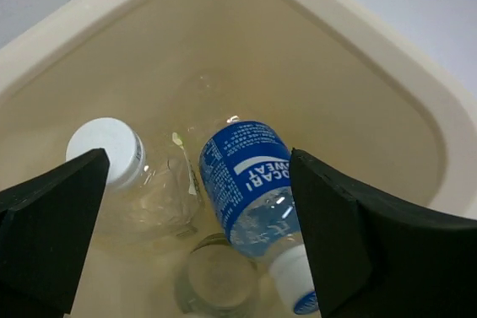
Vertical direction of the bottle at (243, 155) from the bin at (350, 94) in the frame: down
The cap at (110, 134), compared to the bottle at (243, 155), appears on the left side in the image.
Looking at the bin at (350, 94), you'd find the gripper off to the left in this shot.
